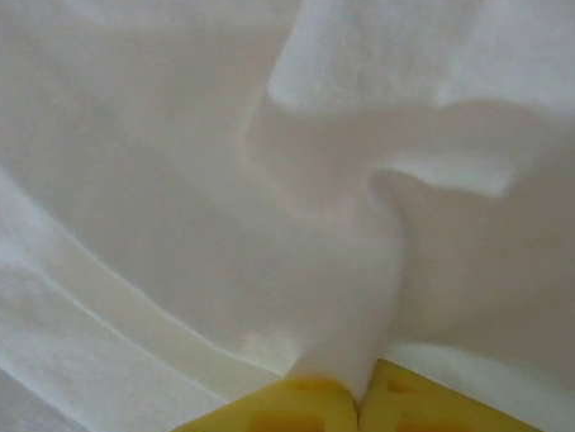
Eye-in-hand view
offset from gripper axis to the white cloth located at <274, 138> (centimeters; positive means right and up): (-1.7, 4.0)
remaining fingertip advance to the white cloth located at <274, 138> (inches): 1.0
